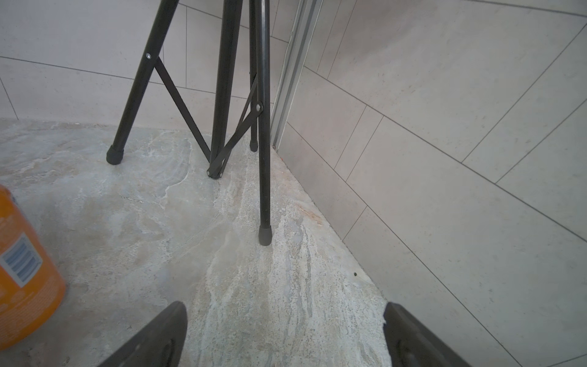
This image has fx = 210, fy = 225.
Distance of the surface at <437, 142> from the lens? A rough figure will do.
Answer:
26 cm
Looking at this photo, is the surface at <216, 213> farther from the camera than the surface at <347, 19>?
Answer:
Nope
Estimate the camera's range to the surface at <112, 46>. A rough figure will do.
Answer:
33 cm
Using depth, how far is the surface at <112, 46> from the surface at <467, 186>? A rough figure will do.
Answer:
54 cm
